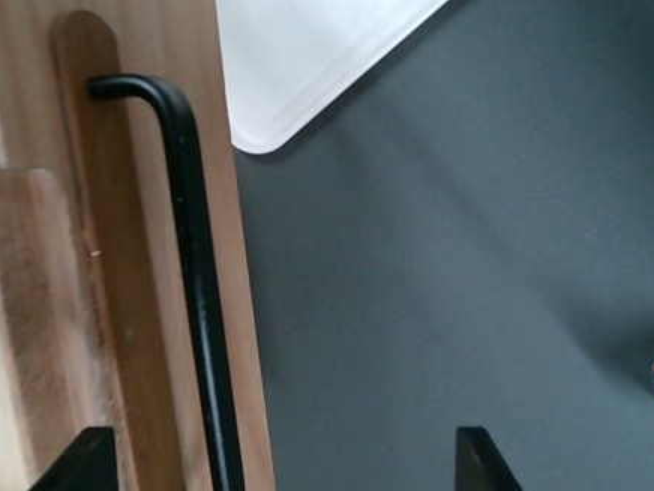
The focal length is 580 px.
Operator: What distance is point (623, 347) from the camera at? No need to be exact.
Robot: 16in
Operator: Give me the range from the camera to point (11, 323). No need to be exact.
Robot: 6in
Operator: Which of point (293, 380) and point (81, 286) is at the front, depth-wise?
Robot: Point (81, 286)
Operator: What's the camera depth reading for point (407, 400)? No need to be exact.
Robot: 18in
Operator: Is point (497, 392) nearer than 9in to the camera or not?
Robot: No
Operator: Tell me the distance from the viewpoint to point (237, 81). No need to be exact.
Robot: 17in
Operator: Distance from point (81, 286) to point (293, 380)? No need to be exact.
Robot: 13in
